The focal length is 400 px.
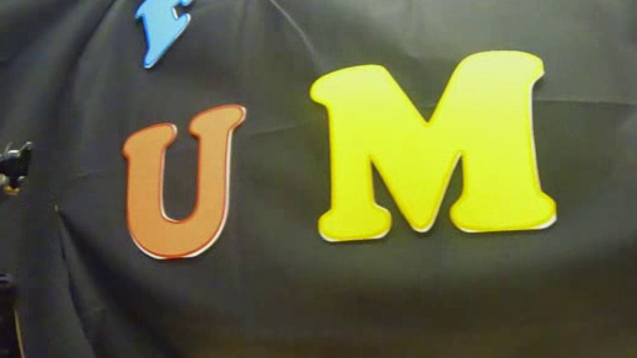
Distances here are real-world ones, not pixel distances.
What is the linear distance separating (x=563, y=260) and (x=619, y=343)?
0.203 meters

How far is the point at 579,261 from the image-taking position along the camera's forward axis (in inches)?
17.57

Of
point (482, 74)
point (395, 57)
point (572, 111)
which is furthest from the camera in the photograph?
point (395, 57)

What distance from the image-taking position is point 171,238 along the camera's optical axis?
72.0 centimetres

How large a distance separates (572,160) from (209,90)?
65.2 cm

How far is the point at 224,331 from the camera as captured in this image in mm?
682

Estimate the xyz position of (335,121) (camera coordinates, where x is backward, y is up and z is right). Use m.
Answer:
(-0.625, 0.104, 0.022)

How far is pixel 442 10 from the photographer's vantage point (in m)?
0.611

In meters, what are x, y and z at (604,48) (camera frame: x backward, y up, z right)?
(-0.484, 0.274, 0.417)

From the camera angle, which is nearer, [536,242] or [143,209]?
[536,242]

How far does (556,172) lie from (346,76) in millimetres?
373

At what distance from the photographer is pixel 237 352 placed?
0.690m

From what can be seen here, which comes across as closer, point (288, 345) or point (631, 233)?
point (631, 233)

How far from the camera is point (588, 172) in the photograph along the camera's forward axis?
1.501 ft

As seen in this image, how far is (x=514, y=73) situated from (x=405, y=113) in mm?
179

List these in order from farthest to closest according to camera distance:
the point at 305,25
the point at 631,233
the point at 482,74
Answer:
the point at 305,25 → the point at 482,74 → the point at 631,233

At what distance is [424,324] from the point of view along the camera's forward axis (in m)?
0.539

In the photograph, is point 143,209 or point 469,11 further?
point 143,209

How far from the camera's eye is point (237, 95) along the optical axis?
716 mm

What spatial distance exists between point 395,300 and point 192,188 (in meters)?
0.432

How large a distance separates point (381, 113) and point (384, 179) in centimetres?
11.5

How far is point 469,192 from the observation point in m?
0.519

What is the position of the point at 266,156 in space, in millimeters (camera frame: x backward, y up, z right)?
(-667, 44, -90)
